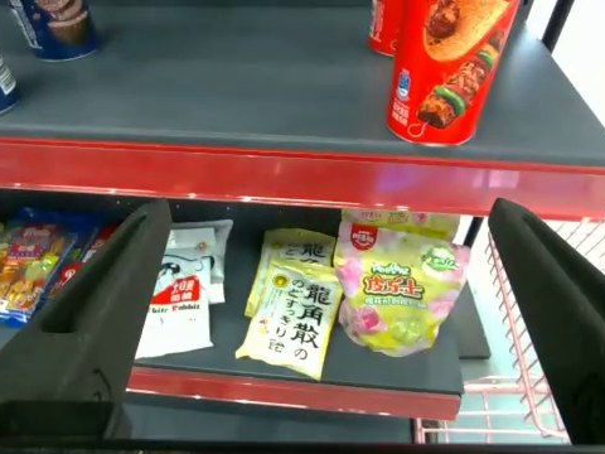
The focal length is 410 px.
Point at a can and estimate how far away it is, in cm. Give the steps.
Location: (455, 30)
Edge pixels: (396, 58), (493, 76)
Size in the image = √((493 − 396)² + (76 − 58)²) = 99 px
Actual size ≈ 6.2 cm
Depth = focal length × actual size / size in the image = 410 × 6.2 / 99 = 25.7 cm
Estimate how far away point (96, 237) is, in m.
0.79
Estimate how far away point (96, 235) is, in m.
0.79
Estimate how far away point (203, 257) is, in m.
0.70
